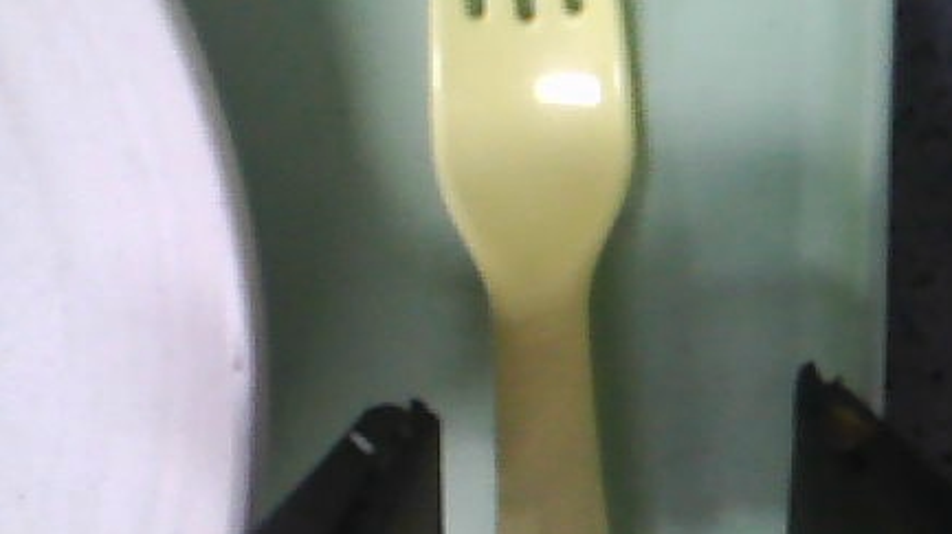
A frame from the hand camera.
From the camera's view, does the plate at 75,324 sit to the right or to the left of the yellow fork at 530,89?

left

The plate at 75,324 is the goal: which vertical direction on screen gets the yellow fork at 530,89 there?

down

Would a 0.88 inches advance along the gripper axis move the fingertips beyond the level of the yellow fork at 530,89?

nope

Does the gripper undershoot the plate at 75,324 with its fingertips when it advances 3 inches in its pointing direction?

nope

